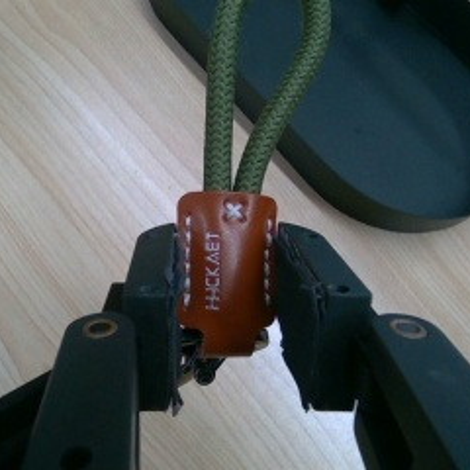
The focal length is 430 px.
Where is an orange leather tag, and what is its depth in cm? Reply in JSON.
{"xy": [224, 220], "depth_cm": 9.7}
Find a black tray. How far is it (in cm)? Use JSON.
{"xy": [416, 140], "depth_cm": 27.2}
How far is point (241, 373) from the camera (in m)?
0.227
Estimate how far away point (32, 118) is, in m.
0.266
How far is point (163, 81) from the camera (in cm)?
27.7
